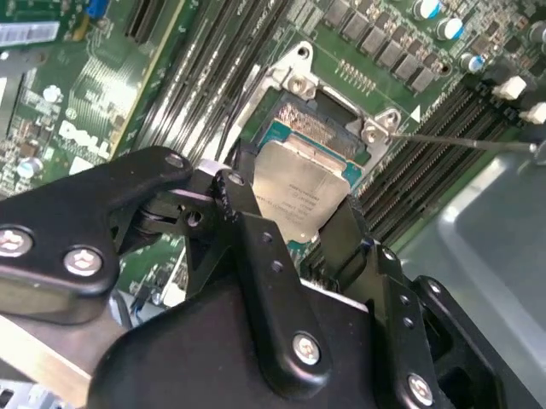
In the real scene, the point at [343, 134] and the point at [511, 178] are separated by 9.2 cm, point to point.
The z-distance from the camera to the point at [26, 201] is 6.8 cm.
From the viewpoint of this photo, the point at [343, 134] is 17.6 cm away.
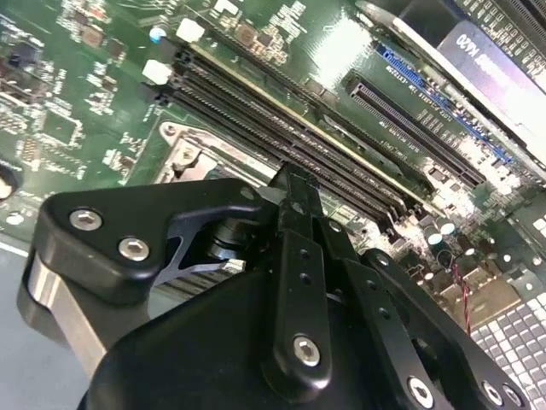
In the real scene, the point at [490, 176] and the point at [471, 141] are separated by 2.8 cm, point to point.
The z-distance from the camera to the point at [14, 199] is 19.2 cm.
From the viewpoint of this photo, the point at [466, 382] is 8.2 cm away.
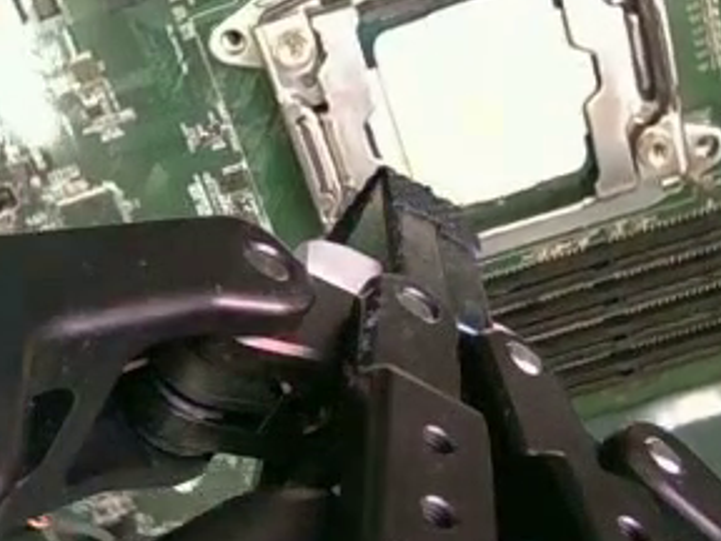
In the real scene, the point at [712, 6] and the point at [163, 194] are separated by 13.0 cm, point to point.
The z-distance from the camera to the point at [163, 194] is 23.2 cm.
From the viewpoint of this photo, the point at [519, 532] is 10.5 cm away.
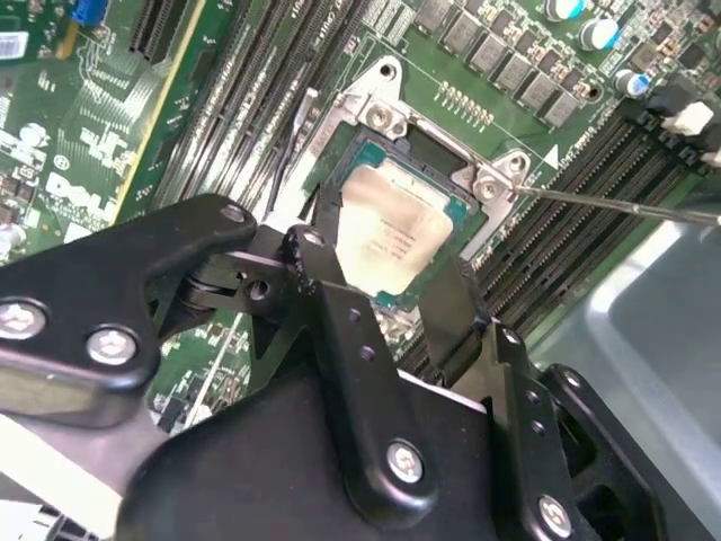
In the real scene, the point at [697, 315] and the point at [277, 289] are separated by 14.1 cm, point to point.
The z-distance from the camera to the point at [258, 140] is 15.6 cm.
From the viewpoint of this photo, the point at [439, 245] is 16.9 cm away.
